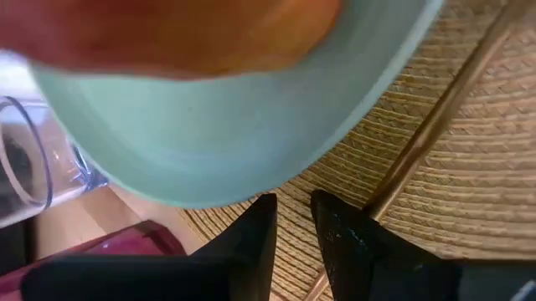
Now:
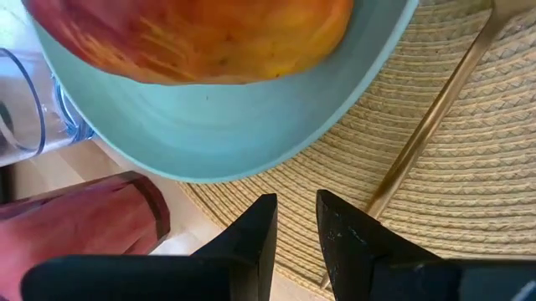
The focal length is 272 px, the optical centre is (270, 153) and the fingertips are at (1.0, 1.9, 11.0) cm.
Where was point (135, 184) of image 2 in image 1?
[152, 237]
